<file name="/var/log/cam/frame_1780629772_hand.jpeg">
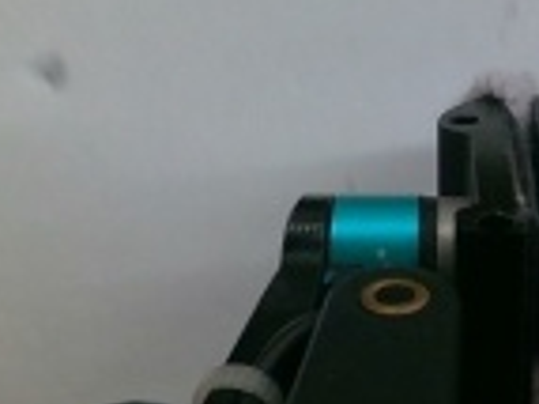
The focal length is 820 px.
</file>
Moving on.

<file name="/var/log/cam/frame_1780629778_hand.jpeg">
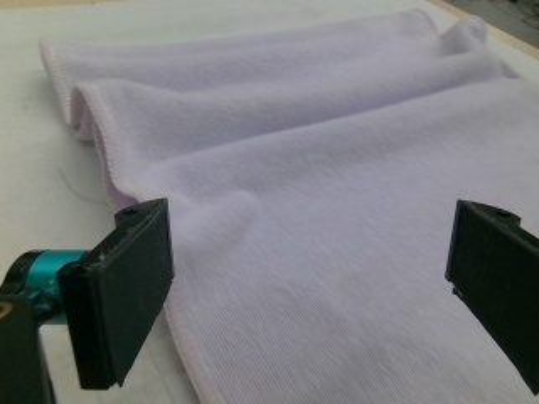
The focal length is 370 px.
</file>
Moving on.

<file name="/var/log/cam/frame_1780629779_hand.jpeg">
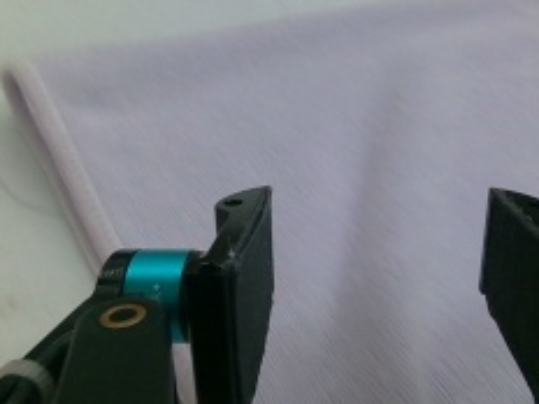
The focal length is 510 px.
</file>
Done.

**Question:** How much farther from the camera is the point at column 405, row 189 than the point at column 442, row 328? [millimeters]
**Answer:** Around 38 mm deeper.

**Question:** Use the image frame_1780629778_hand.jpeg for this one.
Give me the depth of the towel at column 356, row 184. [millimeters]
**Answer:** That's 213 mm.

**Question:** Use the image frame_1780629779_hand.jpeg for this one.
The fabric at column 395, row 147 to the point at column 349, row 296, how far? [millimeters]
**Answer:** The distance is about 76 mm.

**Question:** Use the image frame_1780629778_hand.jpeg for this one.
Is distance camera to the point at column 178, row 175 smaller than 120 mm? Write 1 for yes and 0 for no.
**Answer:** 0

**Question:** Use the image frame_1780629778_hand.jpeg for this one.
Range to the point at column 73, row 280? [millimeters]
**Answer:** It's about 63 mm away.

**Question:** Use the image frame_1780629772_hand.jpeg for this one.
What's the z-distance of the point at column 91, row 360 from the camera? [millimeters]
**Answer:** Depth: 122 mm.

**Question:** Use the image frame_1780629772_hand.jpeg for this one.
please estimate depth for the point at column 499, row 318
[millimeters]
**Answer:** Estimated at 78 mm.

